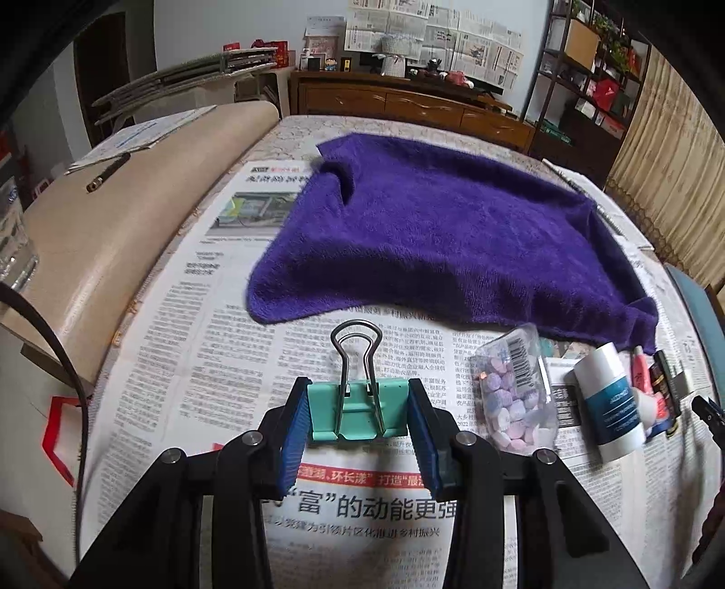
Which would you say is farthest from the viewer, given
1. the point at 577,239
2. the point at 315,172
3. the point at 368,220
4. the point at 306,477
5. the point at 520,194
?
the point at 520,194

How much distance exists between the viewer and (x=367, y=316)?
16.3cm

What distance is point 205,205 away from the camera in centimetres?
22.5

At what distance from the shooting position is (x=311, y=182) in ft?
0.607

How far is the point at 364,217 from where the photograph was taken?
214 mm

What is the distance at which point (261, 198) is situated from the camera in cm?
23.3

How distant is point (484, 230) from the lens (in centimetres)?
22.1

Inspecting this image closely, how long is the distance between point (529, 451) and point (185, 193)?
316mm

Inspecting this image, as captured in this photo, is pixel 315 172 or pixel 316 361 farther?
pixel 315 172

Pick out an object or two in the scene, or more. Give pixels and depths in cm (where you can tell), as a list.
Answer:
- white-and-blue tube (610, 401)
- teal binder clip (358, 410): 10.8 cm
- purple towel (444, 240): 20.5 cm
- glass (14, 236)

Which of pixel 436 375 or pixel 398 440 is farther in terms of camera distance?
pixel 436 375

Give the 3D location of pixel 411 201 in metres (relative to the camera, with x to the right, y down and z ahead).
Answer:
(0.048, -0.103, 0.234)

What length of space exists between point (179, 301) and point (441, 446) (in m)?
0.174

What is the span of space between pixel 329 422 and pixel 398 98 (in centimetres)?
202.9

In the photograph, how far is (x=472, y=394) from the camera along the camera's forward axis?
0.459ft

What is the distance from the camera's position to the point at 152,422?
11.2 centimetres

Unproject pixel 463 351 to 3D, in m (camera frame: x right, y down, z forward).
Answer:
(0.061, 0.021, 0.154)

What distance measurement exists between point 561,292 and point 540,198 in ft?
0.678
